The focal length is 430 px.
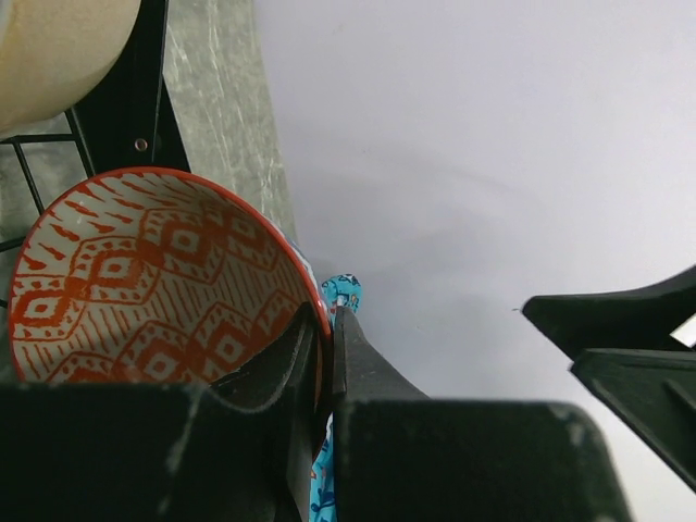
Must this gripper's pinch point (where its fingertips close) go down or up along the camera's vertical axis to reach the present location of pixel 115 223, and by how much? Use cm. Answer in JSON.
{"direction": "up", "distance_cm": 3.2}

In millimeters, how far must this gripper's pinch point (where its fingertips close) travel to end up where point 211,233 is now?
51

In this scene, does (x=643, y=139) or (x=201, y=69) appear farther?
(x=643, y=139)

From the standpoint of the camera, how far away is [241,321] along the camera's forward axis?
16.3cm

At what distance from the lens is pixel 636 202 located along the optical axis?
517mm

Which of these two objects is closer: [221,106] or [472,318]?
[221,106]

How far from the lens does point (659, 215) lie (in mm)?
514

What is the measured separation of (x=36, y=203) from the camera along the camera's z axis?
0.185m

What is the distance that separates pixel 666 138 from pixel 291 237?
1.525 ft

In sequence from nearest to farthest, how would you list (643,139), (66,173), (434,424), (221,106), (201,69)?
(434,424), (66,173), (201,69), (221,106), (643,139)

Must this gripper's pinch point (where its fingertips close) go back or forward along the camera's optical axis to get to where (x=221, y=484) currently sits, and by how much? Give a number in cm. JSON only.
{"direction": "back", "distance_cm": 10.8}

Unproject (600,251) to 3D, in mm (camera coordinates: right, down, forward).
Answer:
(322, -15, 534)

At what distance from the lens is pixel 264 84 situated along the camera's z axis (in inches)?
20.61

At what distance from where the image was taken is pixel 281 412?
5.9cm

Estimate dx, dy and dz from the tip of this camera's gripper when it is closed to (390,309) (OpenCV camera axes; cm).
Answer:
(6.8, 4.5, 44.1)

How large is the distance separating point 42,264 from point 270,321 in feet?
0.266

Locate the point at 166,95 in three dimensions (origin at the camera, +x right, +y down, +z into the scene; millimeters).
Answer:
(-76, -71, 178)

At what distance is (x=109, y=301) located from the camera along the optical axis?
16.1cm

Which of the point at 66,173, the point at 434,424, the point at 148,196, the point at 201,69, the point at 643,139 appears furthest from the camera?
the point at 643,139

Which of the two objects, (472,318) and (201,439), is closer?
(201,439)

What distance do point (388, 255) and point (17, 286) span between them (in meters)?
0.465

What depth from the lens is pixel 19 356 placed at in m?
0.150

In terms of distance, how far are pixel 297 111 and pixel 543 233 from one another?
14.00 inches

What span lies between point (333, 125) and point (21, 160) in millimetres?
419

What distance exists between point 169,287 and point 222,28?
35.6cm

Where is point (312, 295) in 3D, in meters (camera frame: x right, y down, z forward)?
(-0.010, 0.009, 0.125)

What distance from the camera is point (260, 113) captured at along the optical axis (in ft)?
1.610
